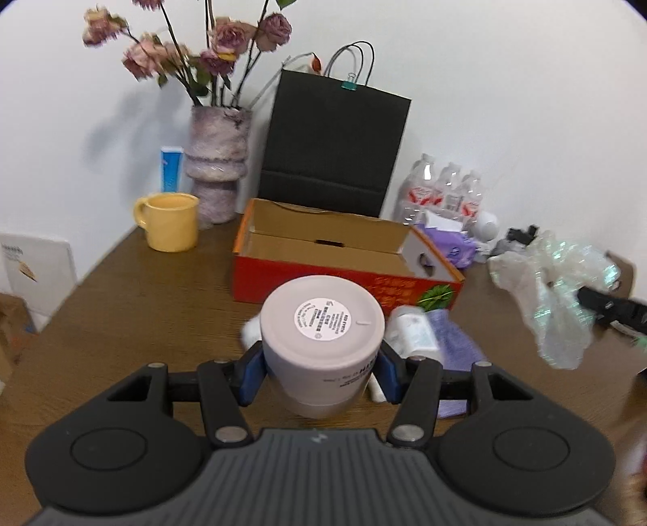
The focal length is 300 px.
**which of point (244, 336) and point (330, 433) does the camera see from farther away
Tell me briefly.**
Checking point (244, 336) against point (330, 433), the farther from the camera turns out to be point (244, 336).

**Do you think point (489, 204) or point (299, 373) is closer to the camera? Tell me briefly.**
The nearer to the camera, of point (489, 204) and point (299, 373), is point (299, 373).

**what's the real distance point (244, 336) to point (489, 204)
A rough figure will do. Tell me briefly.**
The vector from point (244, 336) to point (489, 204) has a length of 30in.

